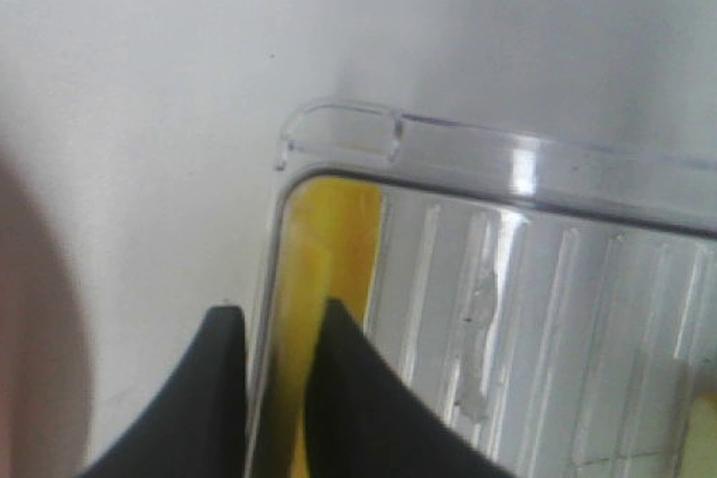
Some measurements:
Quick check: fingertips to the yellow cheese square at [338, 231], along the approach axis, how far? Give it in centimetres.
Approx. 5.5 centimetres.
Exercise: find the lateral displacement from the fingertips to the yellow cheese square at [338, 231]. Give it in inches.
0.8 inches right, approximately.
